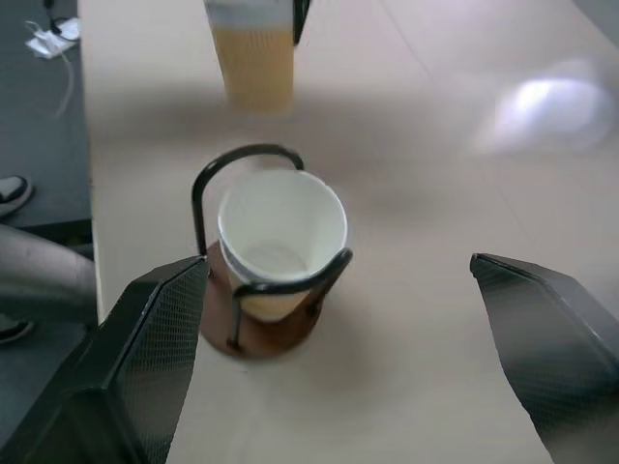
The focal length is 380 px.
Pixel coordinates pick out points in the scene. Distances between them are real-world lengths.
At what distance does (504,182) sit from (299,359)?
303 millimetres

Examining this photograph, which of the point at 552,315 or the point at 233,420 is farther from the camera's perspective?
the point at 233,420

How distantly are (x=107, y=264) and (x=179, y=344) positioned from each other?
0.813 ft

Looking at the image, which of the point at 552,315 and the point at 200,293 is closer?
the point at 552,315

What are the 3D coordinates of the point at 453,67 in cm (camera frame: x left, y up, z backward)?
(-19.9, 22.2, -50.9)

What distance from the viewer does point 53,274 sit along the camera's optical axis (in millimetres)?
463

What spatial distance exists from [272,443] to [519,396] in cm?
21.5

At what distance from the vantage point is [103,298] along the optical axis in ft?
0.928

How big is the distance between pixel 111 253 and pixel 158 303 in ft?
0.850

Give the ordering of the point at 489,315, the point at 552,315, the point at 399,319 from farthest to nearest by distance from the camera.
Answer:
the point at 399,319, the point at 489,315, the point at 552,315

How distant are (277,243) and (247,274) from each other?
36mm

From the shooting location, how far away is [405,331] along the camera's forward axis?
0.309 meters

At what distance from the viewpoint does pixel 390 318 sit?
1.025 feet

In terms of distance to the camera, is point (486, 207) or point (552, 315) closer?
point (552, 315)

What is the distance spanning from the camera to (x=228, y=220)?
8.47 inches

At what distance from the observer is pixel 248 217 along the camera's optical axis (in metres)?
0.226

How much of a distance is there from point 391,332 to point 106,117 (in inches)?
12.80

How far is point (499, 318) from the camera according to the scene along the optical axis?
0.293ft

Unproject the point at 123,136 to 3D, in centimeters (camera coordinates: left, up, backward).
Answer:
(16.9, 8.9, -35.4)

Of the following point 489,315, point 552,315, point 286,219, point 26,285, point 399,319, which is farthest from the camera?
point 26,285

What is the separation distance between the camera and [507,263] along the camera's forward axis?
89 mm

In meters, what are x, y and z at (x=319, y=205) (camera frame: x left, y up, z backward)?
(-0.009, 0.016, -0.230)

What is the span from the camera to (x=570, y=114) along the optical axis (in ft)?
1.681
